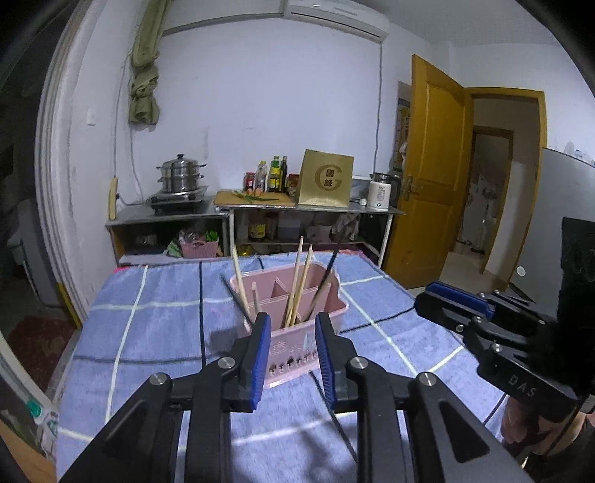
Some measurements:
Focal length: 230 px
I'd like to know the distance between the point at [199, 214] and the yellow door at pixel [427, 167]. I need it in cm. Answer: 156.2 cm.
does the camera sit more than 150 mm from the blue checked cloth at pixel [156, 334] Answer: Yep.
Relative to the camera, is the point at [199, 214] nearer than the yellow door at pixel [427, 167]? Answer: Yep.
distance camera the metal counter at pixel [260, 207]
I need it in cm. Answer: 116.3 cm.
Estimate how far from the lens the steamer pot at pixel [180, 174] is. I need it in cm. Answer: 110.7 cm.
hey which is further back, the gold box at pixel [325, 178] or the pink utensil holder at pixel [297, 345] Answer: The gold box.
